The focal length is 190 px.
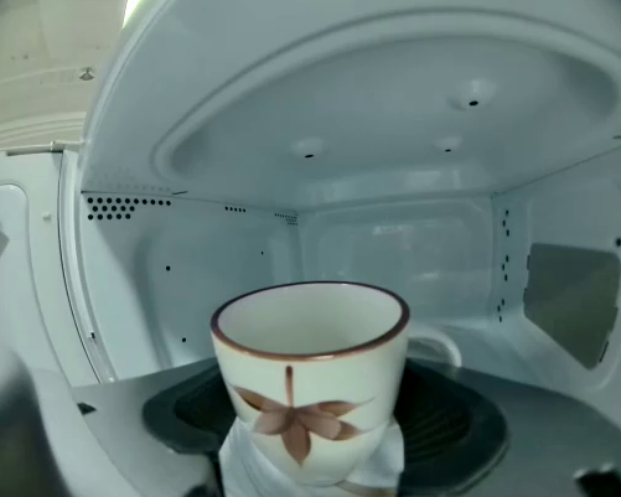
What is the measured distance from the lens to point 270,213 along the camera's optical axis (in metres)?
0.244

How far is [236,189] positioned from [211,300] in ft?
0.356

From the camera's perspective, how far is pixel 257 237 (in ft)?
0.747

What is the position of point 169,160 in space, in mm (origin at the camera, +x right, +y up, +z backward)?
(-69, 45, -76)

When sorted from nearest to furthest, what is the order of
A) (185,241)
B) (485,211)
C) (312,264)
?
1. (185,241)
2. (485,211)
3. (312,264)

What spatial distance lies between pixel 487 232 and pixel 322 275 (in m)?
0.237

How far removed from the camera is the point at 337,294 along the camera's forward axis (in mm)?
85

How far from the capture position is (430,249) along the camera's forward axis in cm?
22.1

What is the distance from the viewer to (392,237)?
0.243 metres

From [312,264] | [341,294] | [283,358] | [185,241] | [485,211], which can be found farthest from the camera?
[312,264]

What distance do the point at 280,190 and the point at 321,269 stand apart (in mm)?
140

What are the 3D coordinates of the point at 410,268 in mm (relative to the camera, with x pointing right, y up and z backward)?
(137, -25, -236)

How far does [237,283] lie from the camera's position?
0.200 m

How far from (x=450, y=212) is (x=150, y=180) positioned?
294mm

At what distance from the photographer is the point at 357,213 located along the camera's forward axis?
0.850 ft

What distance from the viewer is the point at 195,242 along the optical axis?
151 mm

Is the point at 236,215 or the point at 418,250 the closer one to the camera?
the point at 236,215

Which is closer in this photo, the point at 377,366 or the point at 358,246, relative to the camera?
the point at 377,366

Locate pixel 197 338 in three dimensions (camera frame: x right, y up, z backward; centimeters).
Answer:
(-10.6, -8.2, -14.7)

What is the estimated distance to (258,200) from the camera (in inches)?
8.07

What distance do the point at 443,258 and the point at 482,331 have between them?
0.110 meters

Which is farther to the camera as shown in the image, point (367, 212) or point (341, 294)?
point (367, 212)

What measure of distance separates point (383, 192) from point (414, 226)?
0.060 meters
